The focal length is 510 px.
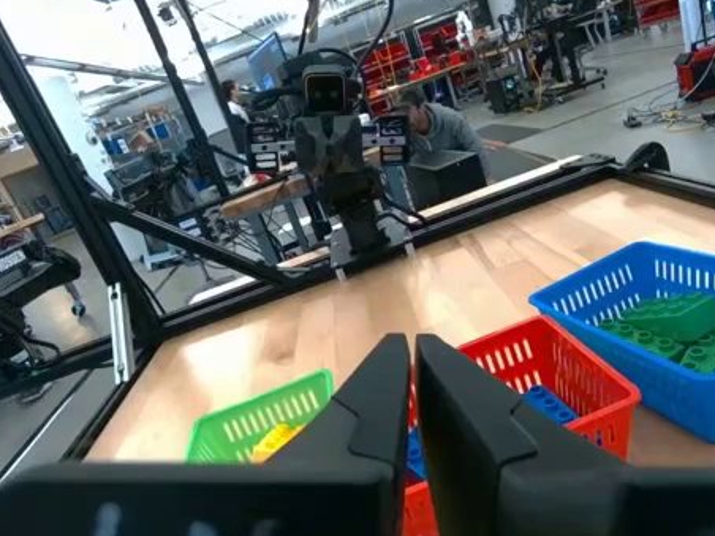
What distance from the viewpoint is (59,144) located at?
0.689 m

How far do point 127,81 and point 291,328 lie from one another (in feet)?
15.250

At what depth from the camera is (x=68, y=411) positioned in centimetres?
274.5

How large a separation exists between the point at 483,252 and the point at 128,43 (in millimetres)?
4707

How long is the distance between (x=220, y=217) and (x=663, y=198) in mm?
1719

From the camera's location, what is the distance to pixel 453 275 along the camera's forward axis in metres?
0.618

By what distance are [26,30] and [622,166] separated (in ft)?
16.307

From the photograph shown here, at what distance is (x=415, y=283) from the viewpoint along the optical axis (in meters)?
0.634

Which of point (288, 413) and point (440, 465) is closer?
point (440, 465)

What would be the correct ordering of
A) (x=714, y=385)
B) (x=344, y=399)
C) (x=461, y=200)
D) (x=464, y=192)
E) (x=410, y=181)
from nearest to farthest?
(x=344, y=399) → (x=714, y=385) → (x=461, y=200) → (x=464, y=192) → (x=410, y=181)

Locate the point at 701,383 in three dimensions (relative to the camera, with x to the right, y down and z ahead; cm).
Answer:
(18.2, 6.1, 26.6)

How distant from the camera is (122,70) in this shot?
4.432 m

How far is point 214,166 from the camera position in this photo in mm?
2190

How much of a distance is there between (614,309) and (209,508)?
1.383 ft

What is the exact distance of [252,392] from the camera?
1.719ft

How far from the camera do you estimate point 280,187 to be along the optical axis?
1936mm

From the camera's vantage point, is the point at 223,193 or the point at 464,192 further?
the point at 464,192

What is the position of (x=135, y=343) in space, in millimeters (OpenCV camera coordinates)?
(-331, 113, 764)

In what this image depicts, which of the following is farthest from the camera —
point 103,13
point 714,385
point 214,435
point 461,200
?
point 103,13

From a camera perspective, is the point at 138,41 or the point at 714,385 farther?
the point at 138,41

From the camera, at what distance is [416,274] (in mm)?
659

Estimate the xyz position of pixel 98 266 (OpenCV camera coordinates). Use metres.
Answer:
(-0.370, -0.002, 0.734)

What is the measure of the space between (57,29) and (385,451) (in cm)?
525.0
